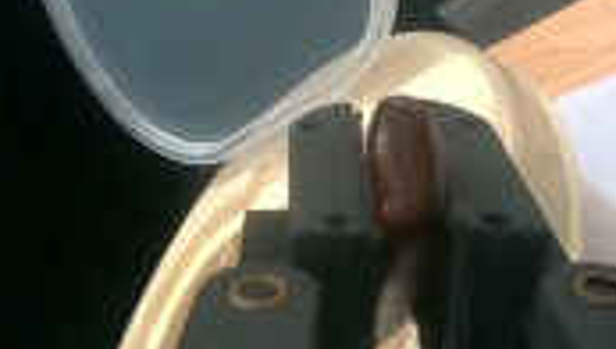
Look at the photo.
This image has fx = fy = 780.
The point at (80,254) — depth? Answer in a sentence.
The range from the camera to the point at (80,254) is 131.7 centimetres.
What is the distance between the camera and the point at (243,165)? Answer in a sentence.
The point at (243,165) appears at a camera distance of 29.4 centimetres.
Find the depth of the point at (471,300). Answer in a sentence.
The camera is separated from the point at (471,300) by 8.0 centimetres.
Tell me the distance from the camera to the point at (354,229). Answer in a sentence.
From the look of it, the point at (354,229) is 8.0 centimetres from the camera.
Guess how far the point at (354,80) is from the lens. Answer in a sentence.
The point at (354,80) appears at a camera distance of 24.6 centimetres.
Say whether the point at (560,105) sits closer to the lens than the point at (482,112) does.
Nope
